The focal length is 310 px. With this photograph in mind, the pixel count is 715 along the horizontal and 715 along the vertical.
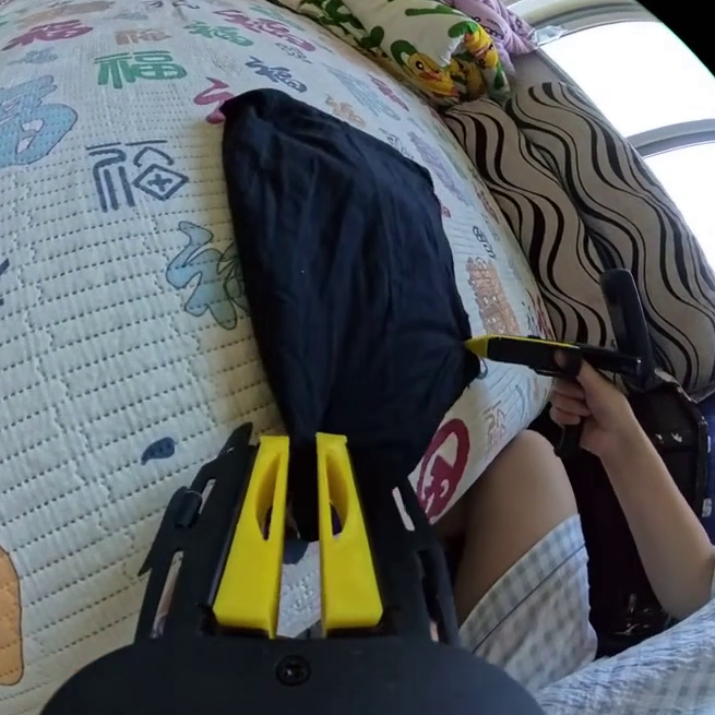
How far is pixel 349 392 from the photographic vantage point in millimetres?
193

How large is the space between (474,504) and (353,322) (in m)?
0.32

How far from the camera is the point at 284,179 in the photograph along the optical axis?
191 mm

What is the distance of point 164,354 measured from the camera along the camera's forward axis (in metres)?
0.13

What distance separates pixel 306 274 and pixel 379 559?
16.0 centimetres

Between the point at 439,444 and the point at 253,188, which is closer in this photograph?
the point at 253,188

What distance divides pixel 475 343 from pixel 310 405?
201 millimetres

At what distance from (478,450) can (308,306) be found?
237 mm

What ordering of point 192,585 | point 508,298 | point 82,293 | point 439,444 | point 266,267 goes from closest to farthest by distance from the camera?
point 192,585
point 82,293
point 266,267
point 439,444
point 508,298

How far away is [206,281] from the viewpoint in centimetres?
16.0

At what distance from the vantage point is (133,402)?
0.383ft

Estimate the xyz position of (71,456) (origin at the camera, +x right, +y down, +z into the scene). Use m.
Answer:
(-0.124, 0.037, 0.089)

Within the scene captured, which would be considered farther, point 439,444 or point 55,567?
point 439,444

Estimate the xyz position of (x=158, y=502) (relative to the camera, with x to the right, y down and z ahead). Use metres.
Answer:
(-0.091, 0.064, 0.110)

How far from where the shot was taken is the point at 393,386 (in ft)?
0.68

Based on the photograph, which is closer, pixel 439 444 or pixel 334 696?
pixel 334 696

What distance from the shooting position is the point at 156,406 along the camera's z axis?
124 mm

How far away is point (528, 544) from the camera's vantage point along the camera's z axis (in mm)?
282

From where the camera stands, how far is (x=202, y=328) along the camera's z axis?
0.498 feet

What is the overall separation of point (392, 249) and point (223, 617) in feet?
0.79

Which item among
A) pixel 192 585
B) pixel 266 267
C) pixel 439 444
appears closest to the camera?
pixel 192 585

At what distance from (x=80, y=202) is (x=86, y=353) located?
95mm

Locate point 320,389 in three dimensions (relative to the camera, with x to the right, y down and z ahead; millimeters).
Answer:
(-21, 18, 175)
